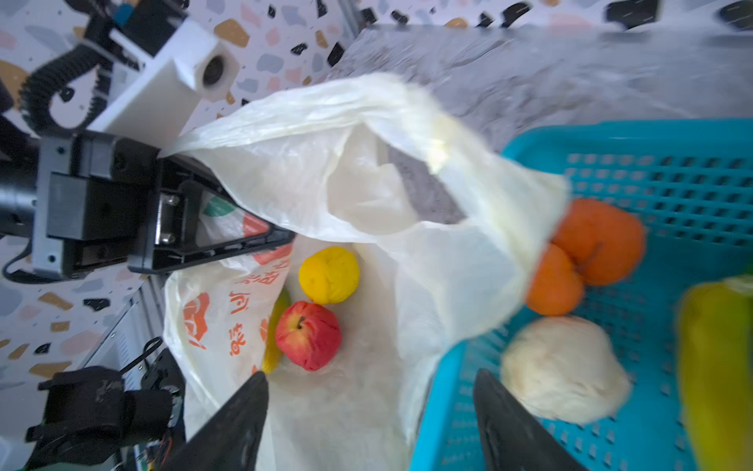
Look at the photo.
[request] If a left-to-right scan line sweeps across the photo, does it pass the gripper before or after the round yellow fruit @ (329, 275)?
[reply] after
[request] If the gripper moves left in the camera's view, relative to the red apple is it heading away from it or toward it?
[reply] toward it
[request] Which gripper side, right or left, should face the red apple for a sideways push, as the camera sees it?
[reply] left
